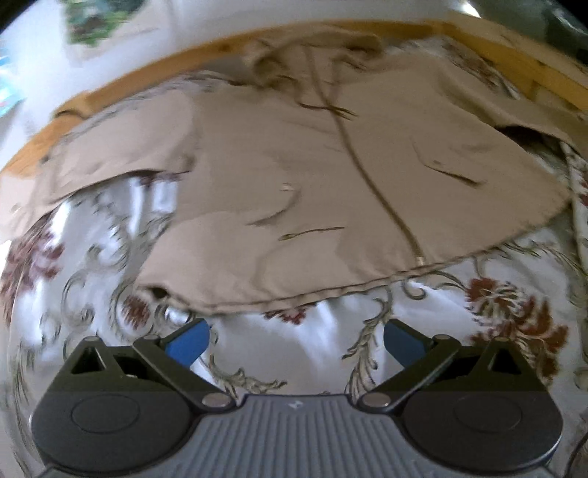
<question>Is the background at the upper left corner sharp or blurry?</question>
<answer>Blurry</answer>
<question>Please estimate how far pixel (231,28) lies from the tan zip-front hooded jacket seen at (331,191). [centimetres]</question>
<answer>Roughly 61.2cm.</answer>
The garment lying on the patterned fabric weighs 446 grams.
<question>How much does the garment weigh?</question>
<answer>The garment weighs 446 grams.</answer>
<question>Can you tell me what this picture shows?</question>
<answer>A zip-up jacket is spread out on a floral-patterned sheet with a wooden edge behind it, seen from above a two-fingered gripper.</answer>
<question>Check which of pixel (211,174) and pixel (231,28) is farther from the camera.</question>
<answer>Pixel (231,28).</answer>
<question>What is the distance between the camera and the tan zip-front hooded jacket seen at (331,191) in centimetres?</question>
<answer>Roughly 29.5cm.</answer>
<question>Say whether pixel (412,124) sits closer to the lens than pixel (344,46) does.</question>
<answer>Yep.</answer>
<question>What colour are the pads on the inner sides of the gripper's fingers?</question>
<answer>Blue</answer>
